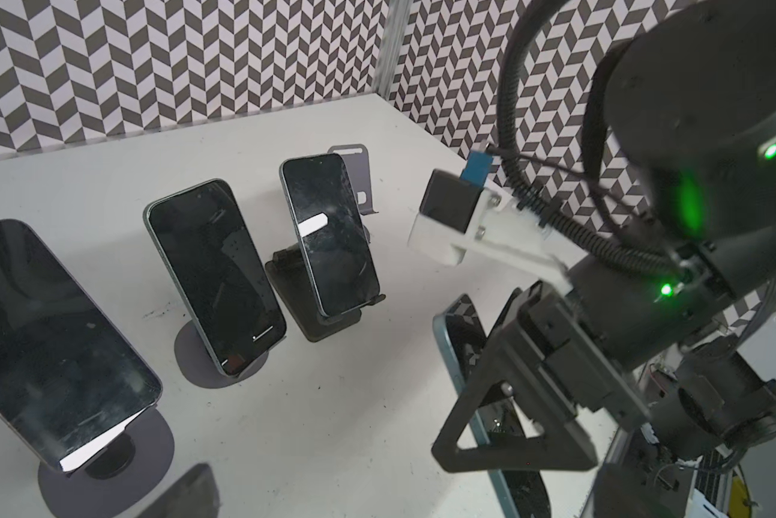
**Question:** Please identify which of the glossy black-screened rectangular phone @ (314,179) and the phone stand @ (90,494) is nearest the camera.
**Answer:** phone stand

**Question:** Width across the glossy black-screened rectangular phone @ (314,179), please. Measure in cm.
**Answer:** 6.9

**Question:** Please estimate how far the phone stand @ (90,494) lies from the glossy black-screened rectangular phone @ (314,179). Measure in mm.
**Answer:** 292

